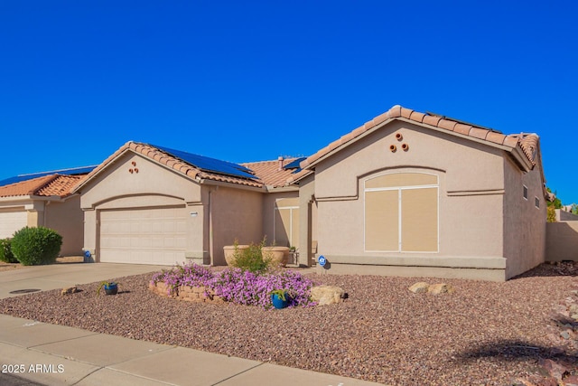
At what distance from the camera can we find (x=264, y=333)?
25.1ft

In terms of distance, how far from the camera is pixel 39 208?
22297 mm

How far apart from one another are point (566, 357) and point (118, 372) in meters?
5.46

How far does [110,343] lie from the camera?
301 inches

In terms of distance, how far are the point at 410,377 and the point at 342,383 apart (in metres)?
0.77

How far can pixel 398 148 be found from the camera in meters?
13.5

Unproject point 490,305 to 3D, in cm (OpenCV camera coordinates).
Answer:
(364, 204, 910)

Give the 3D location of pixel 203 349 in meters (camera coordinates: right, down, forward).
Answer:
(-1.21, 2.22, 7.17)

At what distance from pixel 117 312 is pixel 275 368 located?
4.74 m

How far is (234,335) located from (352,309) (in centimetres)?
226

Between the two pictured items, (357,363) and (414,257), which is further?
(414,257)

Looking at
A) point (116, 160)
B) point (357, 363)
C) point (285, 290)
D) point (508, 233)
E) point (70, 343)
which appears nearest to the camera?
point (357, 363)

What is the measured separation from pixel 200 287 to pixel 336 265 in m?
4.79

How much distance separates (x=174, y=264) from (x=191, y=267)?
6706mm

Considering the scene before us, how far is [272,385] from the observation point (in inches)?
221

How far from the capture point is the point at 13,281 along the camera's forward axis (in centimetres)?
1474

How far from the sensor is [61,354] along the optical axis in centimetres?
700

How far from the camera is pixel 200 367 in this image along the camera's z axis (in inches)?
249

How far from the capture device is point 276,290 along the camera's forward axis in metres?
9.65

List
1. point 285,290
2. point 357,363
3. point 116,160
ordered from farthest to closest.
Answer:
point 116,160
point 285,290
point 357,363

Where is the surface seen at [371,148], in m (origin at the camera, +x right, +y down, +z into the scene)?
(2.27, -1.22, 13.87)

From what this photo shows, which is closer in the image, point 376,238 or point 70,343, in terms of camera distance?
point 70,343

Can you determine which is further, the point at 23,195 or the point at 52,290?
the point at 23,195
